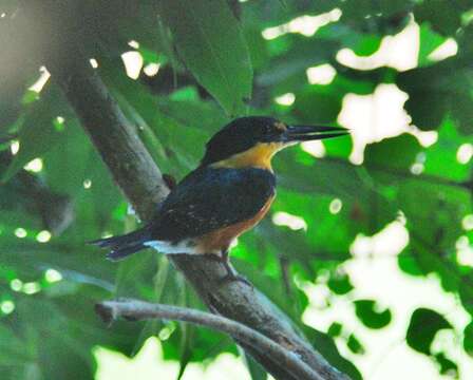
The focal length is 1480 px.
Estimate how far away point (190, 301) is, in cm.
70.0
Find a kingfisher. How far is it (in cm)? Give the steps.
Pixel: (220, 192)
Endpoints: (112, 260), (338, 127)
Span in pixels = sqrt((338 - 112)**2 + (260 - 127)**2) = 262 px
True span ~ 12.3 cm
Depth = focal length * true span / span in pixels = 1480 * 12.3 / 262 = 69.5 cm
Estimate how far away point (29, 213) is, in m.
0.719
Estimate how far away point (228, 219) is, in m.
0.689
